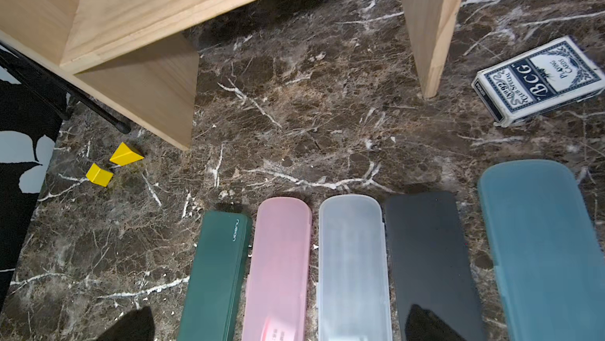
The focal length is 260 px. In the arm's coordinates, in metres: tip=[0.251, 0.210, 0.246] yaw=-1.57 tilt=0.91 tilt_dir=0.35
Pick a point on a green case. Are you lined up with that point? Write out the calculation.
Green case: at (210, 307)
Where the gripper would land if lowered straight down: (358, 294)
Error right in the picture ~ -0.184 m
Error up in the picture ~ -0.019 m
Picture right, in the arm's axes = (cos(yaw), sin(yaw)) = (cos(-1.57), sin(-1.57)) = (0.001, -1.000)
Picture up, in the arm's axes = (-sin(yaw), cos(yaw)) = (1.000, 0.001)
Move = error right * picture right + error up * picture up = -0.184 * (0.001, -1.000) + (-0.019) * (1.000, 0.001) = (-0.019, 0.184) m
New position = tip + move = (0.251, 0.210) + (-0.019, 0.184) = (0.232, 0.394) m
Distance to move = sqrt((-0.019)**2 + 0.184**2) = 0.185 m
Lined up (within 0.02 m)? 0.185 >= 0.02, so no
